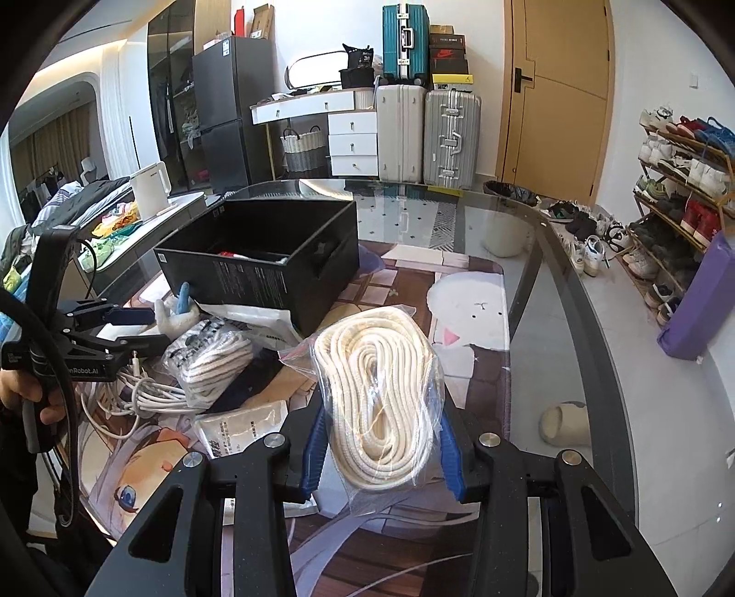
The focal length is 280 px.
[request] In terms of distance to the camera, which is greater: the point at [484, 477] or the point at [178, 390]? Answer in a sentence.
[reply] Of the point at [484, 477] and the point at [178, 390], the one with the larger depth is the point at [178, 390].
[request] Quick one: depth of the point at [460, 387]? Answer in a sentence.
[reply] The point at [460, 387] is at a depth of 0.185 m.
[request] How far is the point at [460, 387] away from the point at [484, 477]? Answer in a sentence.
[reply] The segment joining the point at [460, 387] and the point at [484, 477] has a length of 0.123 m.
